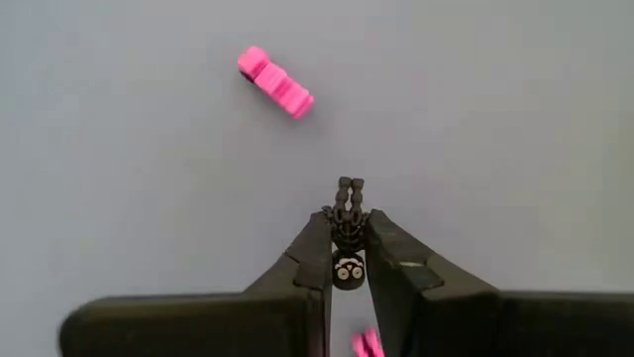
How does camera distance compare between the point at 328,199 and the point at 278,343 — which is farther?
the point at 328,199

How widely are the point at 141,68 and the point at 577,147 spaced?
189 mm

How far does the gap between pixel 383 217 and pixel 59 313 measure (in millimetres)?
147

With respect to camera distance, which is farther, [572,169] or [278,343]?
[572,169]

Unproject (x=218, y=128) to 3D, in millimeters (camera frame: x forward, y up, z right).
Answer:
(139, 22, -42)

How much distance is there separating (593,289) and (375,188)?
99 millimetres

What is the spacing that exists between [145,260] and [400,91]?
13.1 centimetres

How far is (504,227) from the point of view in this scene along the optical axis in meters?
0.134

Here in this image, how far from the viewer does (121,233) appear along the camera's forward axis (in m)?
0.139

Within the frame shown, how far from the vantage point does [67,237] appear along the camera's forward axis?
0.460 feet

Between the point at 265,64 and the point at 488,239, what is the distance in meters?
0.116

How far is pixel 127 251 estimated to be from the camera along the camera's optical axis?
139 mm

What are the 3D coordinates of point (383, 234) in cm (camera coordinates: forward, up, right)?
(8.6, -1.5, 1.8)

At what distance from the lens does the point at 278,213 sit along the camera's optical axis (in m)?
0.137

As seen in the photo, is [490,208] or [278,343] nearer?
[278,343]

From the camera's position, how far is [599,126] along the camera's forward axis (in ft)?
0.436

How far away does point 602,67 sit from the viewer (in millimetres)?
133

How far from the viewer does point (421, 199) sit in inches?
5.31

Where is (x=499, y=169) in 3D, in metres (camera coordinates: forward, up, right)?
(0.134, 0.004, 0.077)

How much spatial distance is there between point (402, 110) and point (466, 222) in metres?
0.054

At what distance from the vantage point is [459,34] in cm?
13.6
